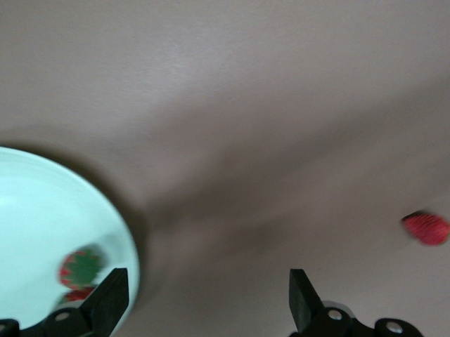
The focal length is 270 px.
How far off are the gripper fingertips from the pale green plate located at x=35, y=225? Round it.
Distance is 16 cm.
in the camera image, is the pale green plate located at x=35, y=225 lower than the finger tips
No.
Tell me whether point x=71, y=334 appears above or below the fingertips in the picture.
In the picture, point x=71, y=334 is below the fingertips.
